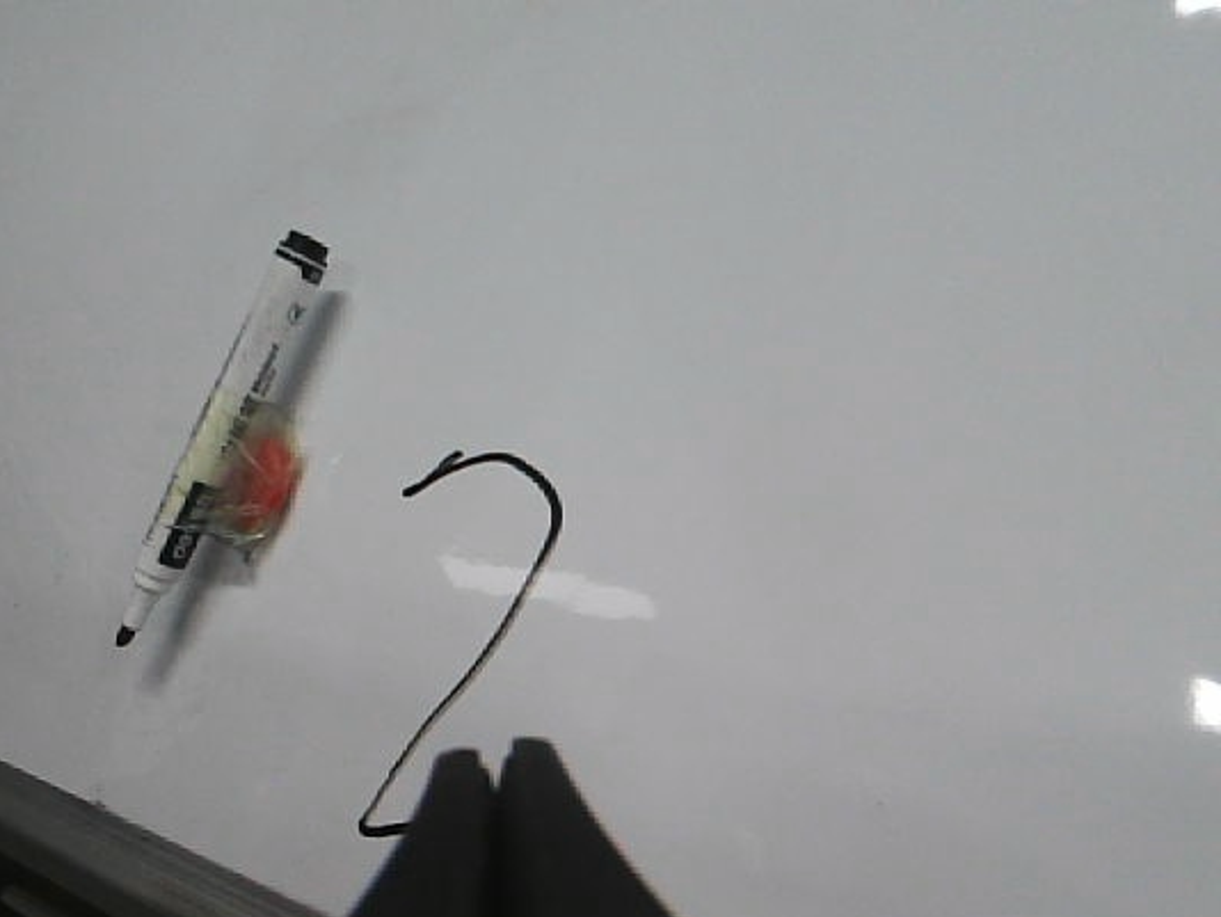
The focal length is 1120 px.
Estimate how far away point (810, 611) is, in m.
0.252
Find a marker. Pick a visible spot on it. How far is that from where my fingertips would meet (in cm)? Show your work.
Where the fingertips would meet: pixel (504, 828), depth: about 11.7 cm
Marker: pixel (252, 371), depth: about 33.7 cm
Forward = object depth - fingertip depth = 33.7 - 11.7 = 22.0 cm
Right of the fingertips: about -7.5 cm
Down from the fingertips: about -7.8 cm
Total distance = sqrt(forward^2 + right^2 + down^2) = sqrt(22.0^2 + (-7.5)^2 + (-7.8)^2) = 24.5 cm
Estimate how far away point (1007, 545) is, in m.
0.231
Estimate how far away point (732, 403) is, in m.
0.273
